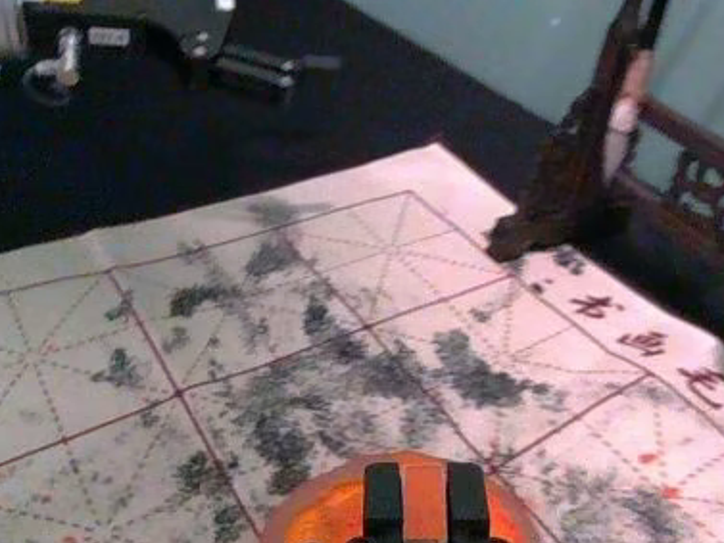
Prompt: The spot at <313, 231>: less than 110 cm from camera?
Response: Yes

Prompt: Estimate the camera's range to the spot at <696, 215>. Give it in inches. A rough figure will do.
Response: 14 in

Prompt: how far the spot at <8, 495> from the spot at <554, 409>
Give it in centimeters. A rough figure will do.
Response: 23 cm

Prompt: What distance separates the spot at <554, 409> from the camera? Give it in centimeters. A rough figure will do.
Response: 35 cm

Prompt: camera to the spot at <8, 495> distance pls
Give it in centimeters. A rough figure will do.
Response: 29 cm

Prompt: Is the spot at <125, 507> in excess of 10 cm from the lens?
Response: Yes

